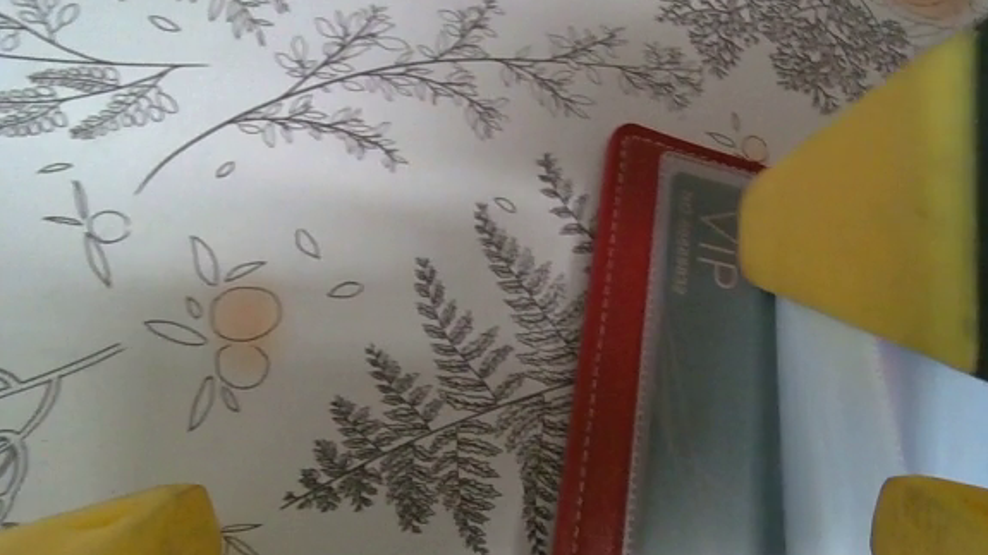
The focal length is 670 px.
The forward distance from the fingertips along the tool axis to the floral table cover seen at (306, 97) is 75 mm.
The gripper's vertical error to the floral table cover, expressed in its own frame, is 42 mm up.
From the hand's current position, the floral table cover is to the left.
The fingertips would draw even with the red wallet after a forward move of 26 mm.
Laterally, the red wallet lies away from the gripper tips by 9 mm right.
